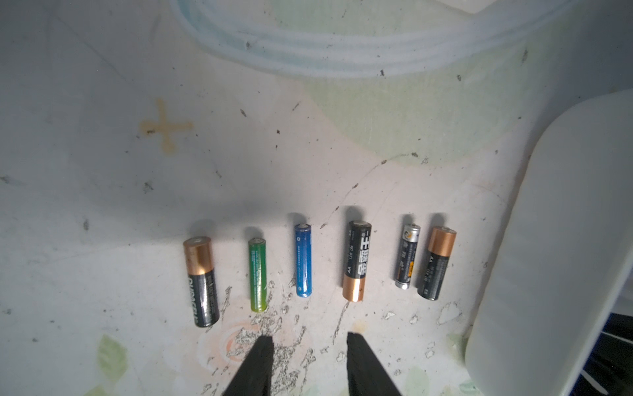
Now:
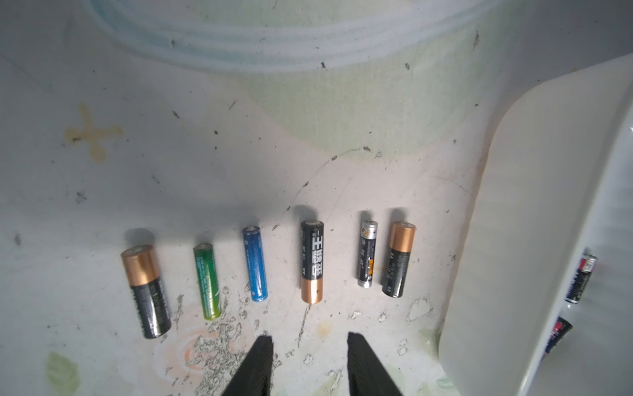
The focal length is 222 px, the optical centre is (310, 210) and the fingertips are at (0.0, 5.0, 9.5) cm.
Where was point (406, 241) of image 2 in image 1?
[446, 245]
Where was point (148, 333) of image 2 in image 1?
[201, 322]
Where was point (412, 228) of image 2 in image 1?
[453, 234]
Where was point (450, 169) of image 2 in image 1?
[490, 178]
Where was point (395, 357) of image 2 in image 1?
[422, 359]
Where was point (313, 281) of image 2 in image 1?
[356, 280]
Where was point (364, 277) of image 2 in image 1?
[403, 278]
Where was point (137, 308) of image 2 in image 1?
[193, 296]
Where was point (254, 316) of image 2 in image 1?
[295, 311]
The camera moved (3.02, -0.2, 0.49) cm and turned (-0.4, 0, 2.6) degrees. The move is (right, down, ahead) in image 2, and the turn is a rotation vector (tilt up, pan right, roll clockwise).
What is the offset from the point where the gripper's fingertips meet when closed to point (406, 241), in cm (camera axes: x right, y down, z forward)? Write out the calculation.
Same point in image 1: (446, 245)
Lens distortion: small
Corrected for the turn = (446, 245) rotated by (0.4, 0, -2.6) degrees = (447, 237)
Disparity in x = 447 - 406 = 41 px
Pixels from centre = 447 - 310 = 137 px
Depth = (focal length * move right - pixels from centre * move ahead) / disparity = (222 * 3.02 - 137 * 0.49) / 41 = (670.44 - 67.13) / 41 = 603.31 / 41 = 14.7 cm
Right of the camera: about 6.3 cm
Down from the camera: about 1.9 cm
Offset = (right, down, depth) - fingertips = (6.3, 1.9, 14.7) - (0.0, 5.0, 9.5) = (6.3, -3.1, 5.2) cm
Between the fingers? no
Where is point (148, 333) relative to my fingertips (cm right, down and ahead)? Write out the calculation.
Same point in image 1: (201, 322)
Lens distortion: small
Corrected for the turn = (201, 322) rotated by (0.4, 0, -2.6) degrees = (207, 325)
Disparity in x = 207 - 148 = 59 px
Pixels from centre = 207 - 310 = -103 px
Depth = (focal length * move right - pixels from centre * move ahead) / disparity = (222 * 3.02 - (-103) * 0.49) / 59 = (670.44 - (-50.47)) / 59 = 720.91 / 59 = 12.2 cm
Right of the camera: about -8.9 cm
Down from the camera: about 6.3 cm
Offset = (right, down, depth) - fingertips = (-8.9, 6.3, 12.2) - (0.0, 5.0, 9.5) = (-8.9, 1.3, 2.7) cm
Between the fingers? no
